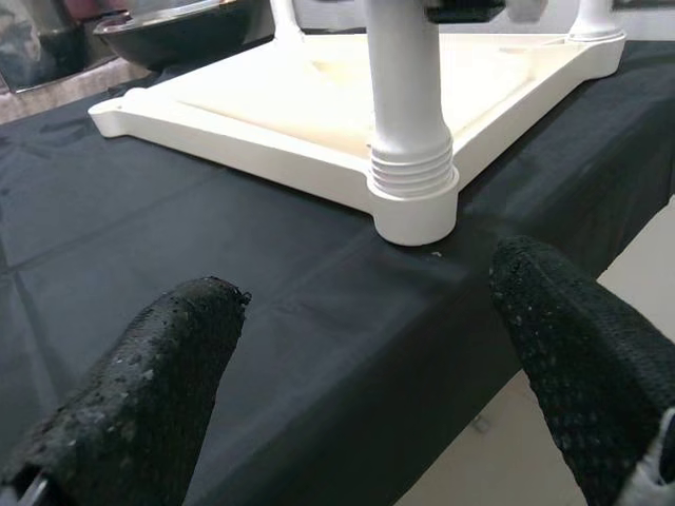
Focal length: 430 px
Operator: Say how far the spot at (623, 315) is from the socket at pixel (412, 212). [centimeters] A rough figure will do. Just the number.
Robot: 17
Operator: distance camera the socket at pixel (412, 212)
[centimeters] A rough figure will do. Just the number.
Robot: 23
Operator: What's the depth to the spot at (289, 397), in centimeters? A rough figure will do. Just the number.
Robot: 18
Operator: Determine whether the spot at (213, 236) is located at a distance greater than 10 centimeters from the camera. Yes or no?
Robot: Yes
